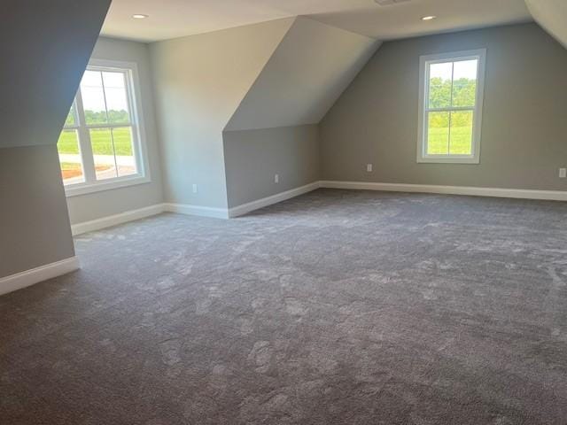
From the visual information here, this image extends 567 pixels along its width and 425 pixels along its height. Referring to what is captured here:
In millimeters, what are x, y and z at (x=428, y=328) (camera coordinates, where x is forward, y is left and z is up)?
(2498, -873, -702)

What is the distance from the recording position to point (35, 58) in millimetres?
2666

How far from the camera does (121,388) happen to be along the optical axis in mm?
2076

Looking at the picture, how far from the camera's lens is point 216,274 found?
11.6ft

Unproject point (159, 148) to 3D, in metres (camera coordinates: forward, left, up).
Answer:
(5.88, 1.75, 0.91)

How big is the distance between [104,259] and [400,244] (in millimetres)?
2891

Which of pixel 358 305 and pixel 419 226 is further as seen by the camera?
pixel 419 226

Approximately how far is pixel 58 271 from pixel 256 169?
3.02m

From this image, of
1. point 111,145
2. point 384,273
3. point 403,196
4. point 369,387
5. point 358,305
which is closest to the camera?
point 369,387

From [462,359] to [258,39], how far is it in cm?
388

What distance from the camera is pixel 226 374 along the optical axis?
2148 millimetres

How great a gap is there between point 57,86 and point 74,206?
2.28m

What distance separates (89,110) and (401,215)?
13.3 ft

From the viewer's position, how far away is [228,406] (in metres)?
1.91

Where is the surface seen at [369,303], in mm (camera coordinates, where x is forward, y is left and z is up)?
(2871, -598, -629)

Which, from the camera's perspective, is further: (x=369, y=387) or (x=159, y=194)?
(x=159, y=194)

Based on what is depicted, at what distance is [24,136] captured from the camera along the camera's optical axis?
128 inches

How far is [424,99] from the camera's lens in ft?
20.8

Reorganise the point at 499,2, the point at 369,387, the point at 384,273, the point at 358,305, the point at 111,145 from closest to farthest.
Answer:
the point at 369,387
the point at 358,305
the point at 384,273
the point at 499,2
the point at 111,145

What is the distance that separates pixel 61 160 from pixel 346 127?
173 inches

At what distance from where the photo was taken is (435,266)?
3475 millimetres

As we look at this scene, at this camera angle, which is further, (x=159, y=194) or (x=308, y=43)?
(x=159, y=194)

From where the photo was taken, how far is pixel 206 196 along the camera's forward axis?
18.5 ft
